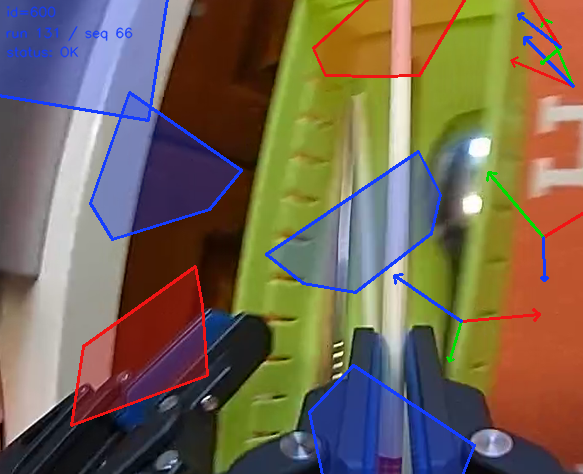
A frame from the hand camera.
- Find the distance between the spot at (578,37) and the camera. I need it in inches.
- 7.4 in.
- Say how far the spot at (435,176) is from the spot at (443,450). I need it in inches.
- 6.2 in.
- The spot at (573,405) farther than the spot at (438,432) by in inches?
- 3.5 in.
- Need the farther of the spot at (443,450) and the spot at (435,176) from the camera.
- The spot at (435,176).
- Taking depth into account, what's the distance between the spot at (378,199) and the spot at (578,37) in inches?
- 4.8 in.
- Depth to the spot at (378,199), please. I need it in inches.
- 9.8 in.
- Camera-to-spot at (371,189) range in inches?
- 9.9 in.
